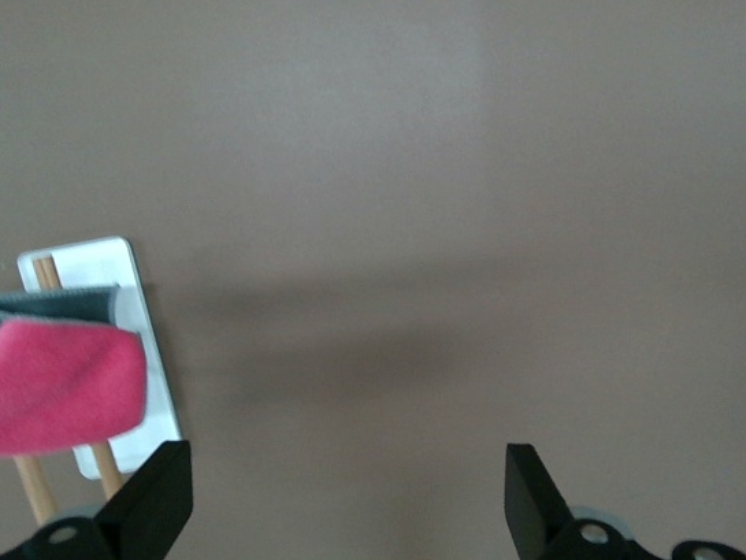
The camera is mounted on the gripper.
<question>Do you have the towel in sight? Reply YES or NO.</question>
<answer>YES.</answer>
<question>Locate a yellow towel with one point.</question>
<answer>Not in view.</answer>
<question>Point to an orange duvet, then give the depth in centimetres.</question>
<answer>Not in view.</answer>
